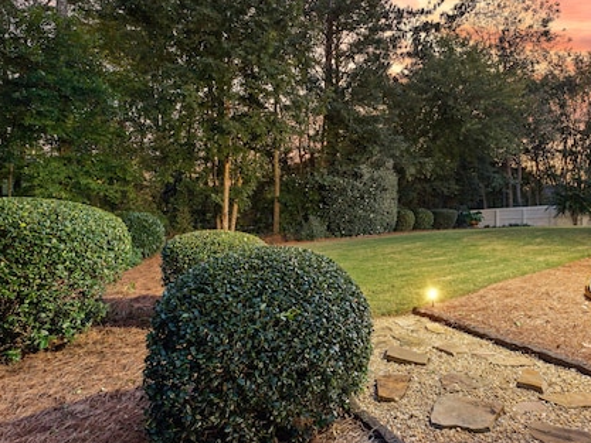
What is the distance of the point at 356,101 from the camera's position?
14869 millimetres

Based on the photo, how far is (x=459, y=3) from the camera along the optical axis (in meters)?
17.6

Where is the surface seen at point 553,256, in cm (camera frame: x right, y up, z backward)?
(465, -65, -665)

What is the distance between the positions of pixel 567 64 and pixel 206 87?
66.4ft

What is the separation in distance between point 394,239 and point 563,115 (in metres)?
16.3

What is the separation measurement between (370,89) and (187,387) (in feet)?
48.5

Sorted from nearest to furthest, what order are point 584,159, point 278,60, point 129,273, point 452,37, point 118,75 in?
point 129,273, point 118,75, point 278,60, point 452,37, point 584,159

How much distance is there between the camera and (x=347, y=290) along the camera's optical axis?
211 cm

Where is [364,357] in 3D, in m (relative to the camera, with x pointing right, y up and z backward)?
(0.36, -0.68, -2.02)

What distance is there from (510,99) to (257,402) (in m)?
18.7

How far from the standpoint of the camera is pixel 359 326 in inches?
79.1

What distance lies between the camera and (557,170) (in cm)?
2174

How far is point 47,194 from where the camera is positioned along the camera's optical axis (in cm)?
805

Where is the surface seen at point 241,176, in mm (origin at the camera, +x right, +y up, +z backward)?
(-1539, 1405, -12504)

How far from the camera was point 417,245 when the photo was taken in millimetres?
9950

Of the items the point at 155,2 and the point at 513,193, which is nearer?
the point at 155,2

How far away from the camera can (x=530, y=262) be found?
634 cm

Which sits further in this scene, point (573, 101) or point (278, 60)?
point (573, 101)

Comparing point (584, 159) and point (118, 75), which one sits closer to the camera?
point (118, 75)

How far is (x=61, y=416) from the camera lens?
262 cm

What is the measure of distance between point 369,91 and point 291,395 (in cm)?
1461

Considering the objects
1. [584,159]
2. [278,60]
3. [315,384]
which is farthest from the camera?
[584,159]

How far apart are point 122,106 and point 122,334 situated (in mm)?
6972
